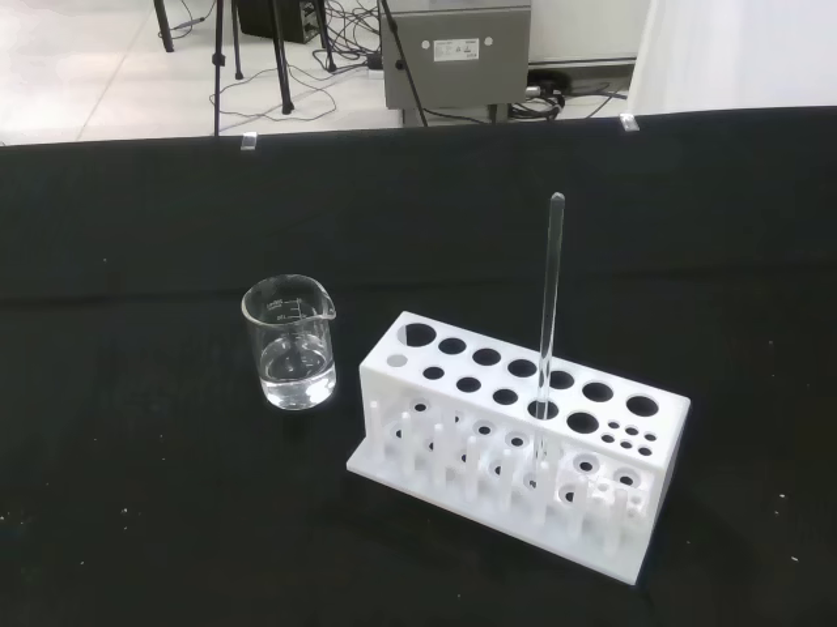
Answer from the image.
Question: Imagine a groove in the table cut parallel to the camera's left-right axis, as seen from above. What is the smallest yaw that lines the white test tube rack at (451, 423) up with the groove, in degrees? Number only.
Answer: 29

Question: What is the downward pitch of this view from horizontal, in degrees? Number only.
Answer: 40

